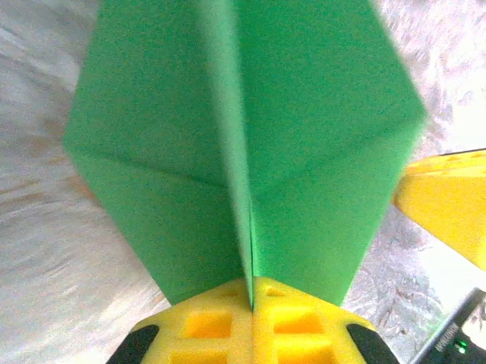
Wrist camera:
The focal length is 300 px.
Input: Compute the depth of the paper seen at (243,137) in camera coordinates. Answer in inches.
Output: Roughly 3.5 inches.
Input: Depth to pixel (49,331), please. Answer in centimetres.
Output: It's 8.5 centimetres away.
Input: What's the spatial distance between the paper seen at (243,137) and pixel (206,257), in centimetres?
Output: approx 3.7 centimetres
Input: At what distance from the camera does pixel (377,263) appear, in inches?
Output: Its depth is about 7.6 inches.
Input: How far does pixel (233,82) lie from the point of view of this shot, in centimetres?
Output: It's 8.6 centimetres away.
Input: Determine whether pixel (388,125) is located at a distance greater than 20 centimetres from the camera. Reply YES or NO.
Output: NO
